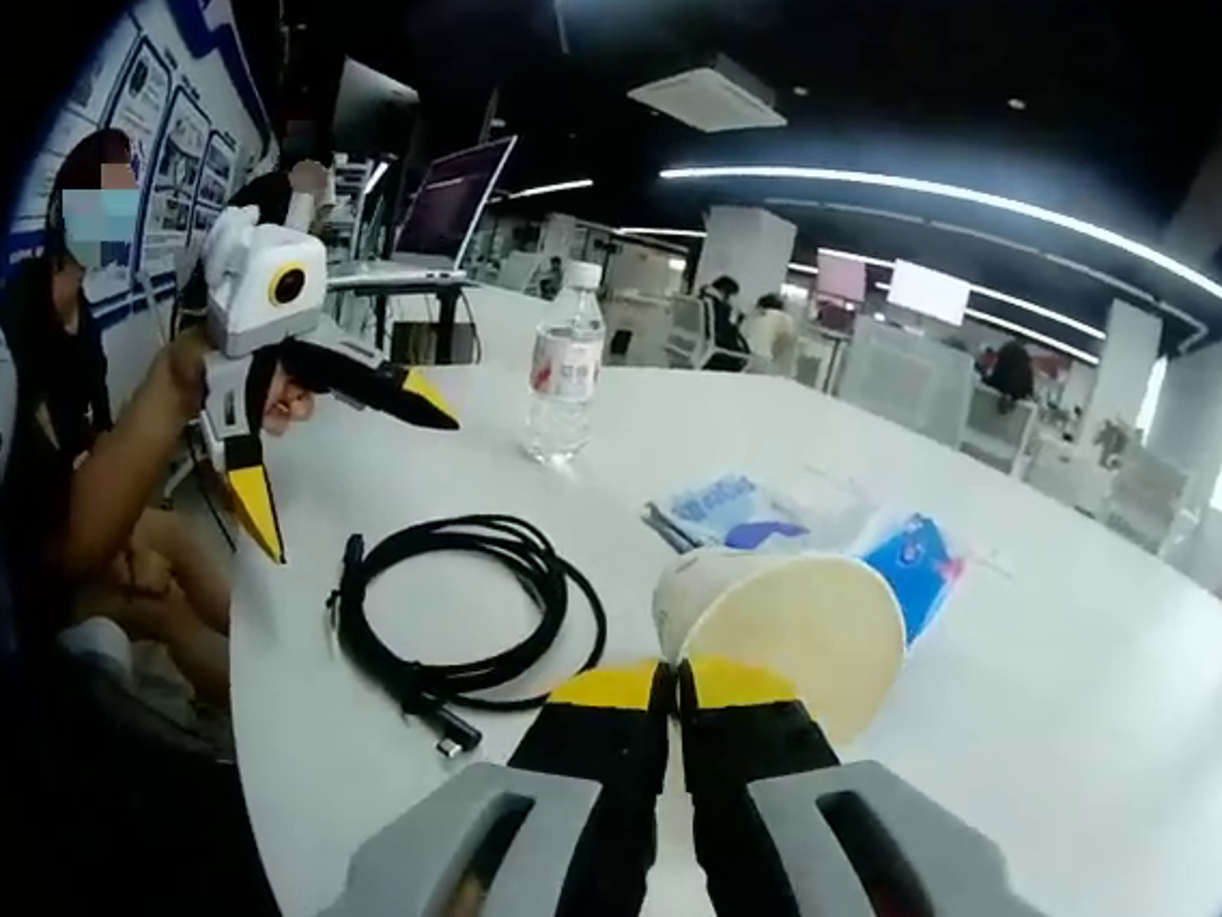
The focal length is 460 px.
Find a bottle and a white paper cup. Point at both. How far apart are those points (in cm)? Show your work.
Bottle: at (569, 349), depth ≈ 35.8 cm
White paper cup: at (812, 618), depth ≈ 11.6 cm
Difference in the image plane ≈ 17.7 cm
Depth difference = 35.8 − 11.6 = 24.2 cm
Straight-line distance = √(difference in the image plane² + depth difference²) = √(17.7² + 24.2²) = 30.0 cm
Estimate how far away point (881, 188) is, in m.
3.678
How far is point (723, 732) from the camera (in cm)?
7.2
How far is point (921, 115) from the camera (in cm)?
228.0
